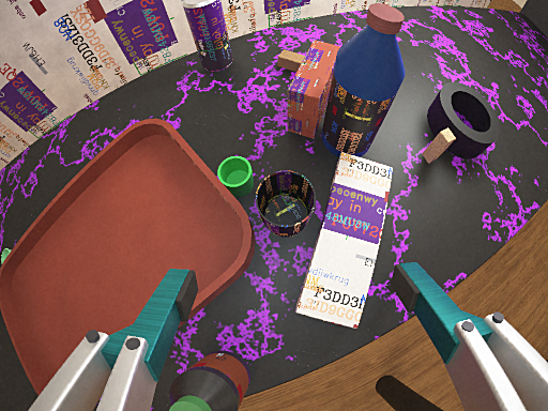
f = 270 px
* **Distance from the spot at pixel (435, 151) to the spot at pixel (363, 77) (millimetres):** 173 mm
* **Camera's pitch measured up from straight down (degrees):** 19°
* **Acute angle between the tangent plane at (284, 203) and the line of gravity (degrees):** 90°
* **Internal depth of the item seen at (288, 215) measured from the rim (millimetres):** 60 mm
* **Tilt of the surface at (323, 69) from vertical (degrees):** 90°
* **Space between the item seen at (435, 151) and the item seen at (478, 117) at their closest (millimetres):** 26 mm
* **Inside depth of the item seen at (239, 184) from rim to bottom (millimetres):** 30 mm
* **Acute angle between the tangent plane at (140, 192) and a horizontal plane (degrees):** 0°
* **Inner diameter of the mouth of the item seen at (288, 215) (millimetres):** 55 mm
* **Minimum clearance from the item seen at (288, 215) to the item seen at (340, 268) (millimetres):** 14 mm
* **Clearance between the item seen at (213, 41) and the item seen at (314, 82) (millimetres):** 134 mm
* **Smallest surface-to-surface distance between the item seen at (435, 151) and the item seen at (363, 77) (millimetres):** 78 mm
